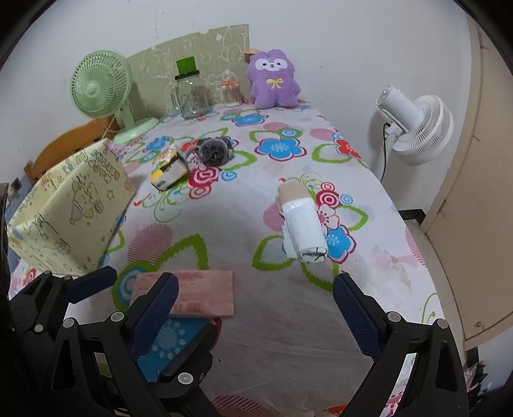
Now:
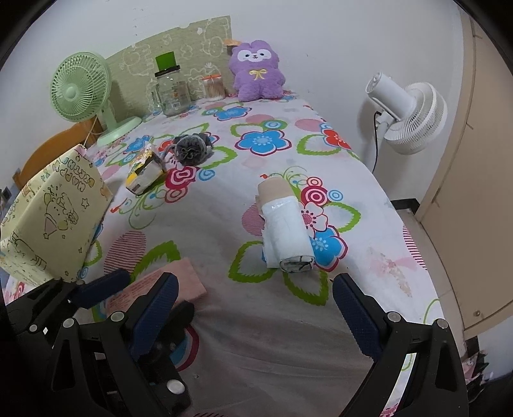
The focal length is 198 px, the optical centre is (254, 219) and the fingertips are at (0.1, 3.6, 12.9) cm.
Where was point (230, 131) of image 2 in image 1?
[249, 137]
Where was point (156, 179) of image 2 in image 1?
[181, 177]
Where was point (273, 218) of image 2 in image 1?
[292, 215]
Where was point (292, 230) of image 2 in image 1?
[309, 226]
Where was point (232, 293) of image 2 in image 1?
[255, 280]
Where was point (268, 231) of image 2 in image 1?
[287, 226]
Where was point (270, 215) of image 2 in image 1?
[289, 213]
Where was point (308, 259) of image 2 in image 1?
[323, 251]
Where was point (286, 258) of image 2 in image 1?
[304, 248]
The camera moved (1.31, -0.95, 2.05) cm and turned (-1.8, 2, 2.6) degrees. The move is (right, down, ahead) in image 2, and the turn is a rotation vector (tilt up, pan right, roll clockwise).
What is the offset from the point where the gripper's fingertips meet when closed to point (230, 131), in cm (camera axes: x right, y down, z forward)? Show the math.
Match in image 1: (249, 137)
Lens distortion: small
Without the rotation = (249, 137) rotated by (1.8, -2, -2.6) degrees = (238, 130)
Shift in x = 238 − 230 = 8 px, too small to triangulate
Estimated depth ≈ 31.2 cm
Right of the camera ≈ -4.1 cm
Down from the camera ≈ -15.0 cm
Offset = (right, down, depth) − fingertips = (-4.1, -15.0, 31.2) − (0.1, 3.6, 12.9) = (-4.2, -18.6, 18.3) cm
Between the fingers? no
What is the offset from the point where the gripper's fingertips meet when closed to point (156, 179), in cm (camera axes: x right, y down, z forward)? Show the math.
Match in image 1: (181, 177)
Lens distortion: too large to triangulate
Estimated depth ≈ 24.6 cm
Right of the camera ≈ -13.6 cm
Down from the camera ≈ -5.6 cm
Offset = (right, down, depth) − fingertips = (-13.6, -5.6, 24.6) − (0.1, 3.6, 12.9) = (-13.7, -9.2, 11.7) cm
Between the fingers? no
